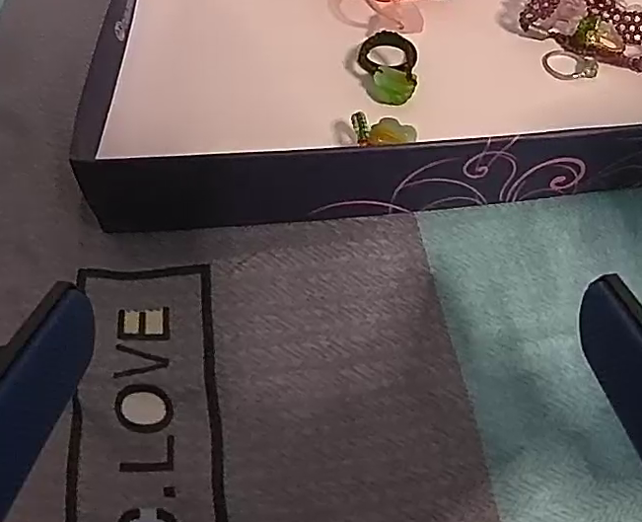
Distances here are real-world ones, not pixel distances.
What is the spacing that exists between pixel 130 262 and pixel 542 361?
12.0 centimetres

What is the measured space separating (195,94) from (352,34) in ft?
0.227

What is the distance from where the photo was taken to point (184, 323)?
16.5cm

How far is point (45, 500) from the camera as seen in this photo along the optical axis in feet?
0.443

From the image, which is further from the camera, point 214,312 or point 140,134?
point 140,134

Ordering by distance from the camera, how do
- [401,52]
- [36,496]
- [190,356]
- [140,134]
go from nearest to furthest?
[36,496], [190,356], [140,134], [401,52]

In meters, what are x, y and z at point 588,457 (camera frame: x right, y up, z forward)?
(0.067, -0.054, 0.142)

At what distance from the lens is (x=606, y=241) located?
17.7 cm

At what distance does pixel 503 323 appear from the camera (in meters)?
0.164

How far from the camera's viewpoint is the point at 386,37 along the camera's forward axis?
22.4 cm

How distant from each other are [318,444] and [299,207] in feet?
0.225

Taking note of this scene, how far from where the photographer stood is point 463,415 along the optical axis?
0.150 m

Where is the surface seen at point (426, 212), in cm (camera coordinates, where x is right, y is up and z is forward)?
(3.2, 1.4, 18.5)

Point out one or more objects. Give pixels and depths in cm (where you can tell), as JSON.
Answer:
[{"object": "silver ring", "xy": [567, 67]}, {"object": "small green charm", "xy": [382, 131]}, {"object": "dark blue box tray", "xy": [429, 179], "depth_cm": 17.0}, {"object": "purple beaded bracelet", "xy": [602, 26]}]

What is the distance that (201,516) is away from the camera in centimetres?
13.6

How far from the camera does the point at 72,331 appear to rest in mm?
105

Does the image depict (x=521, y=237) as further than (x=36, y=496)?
Yes

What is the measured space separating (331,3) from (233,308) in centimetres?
14.8
